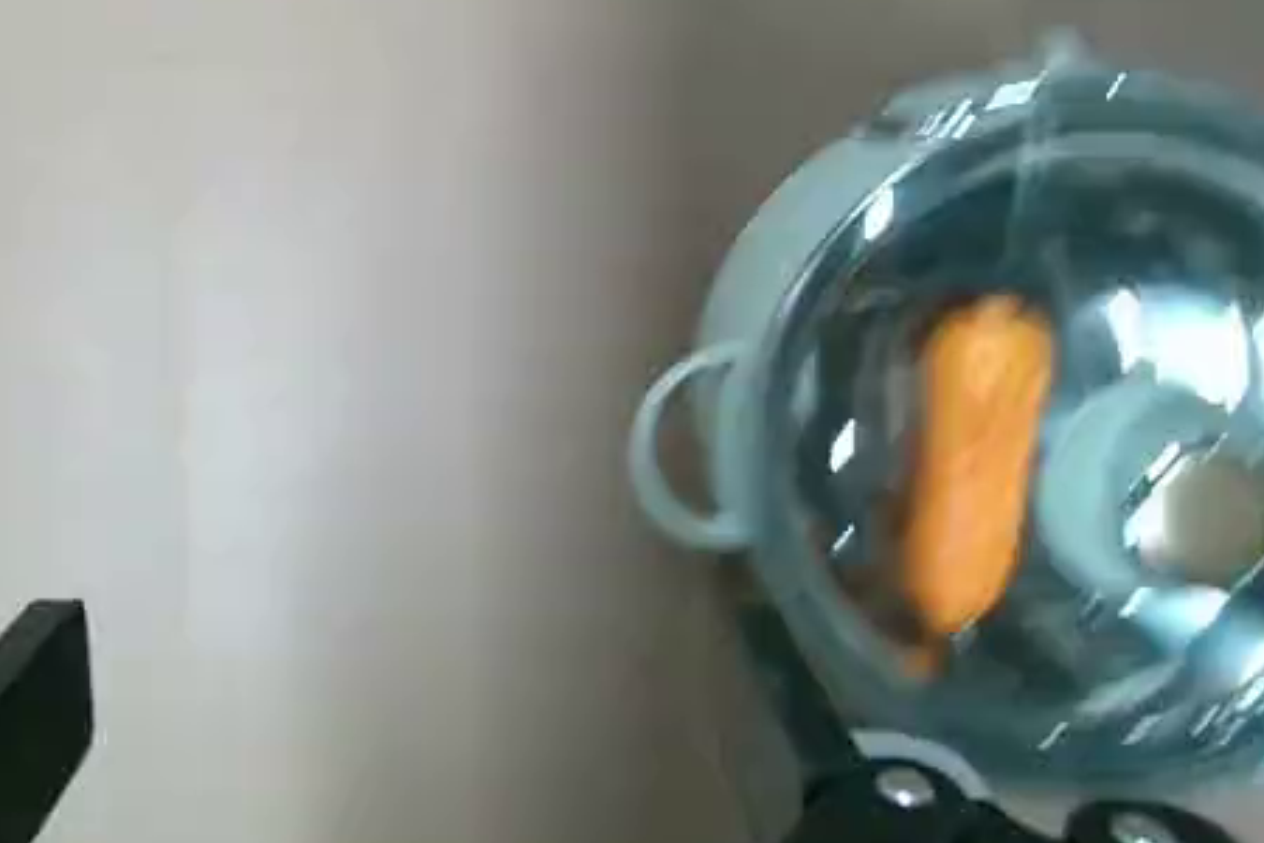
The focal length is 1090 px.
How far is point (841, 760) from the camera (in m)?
0.104
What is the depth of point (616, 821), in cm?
52.2
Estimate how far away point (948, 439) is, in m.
0.423
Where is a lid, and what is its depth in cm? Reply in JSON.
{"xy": [1049, 434], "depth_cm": 42.8}
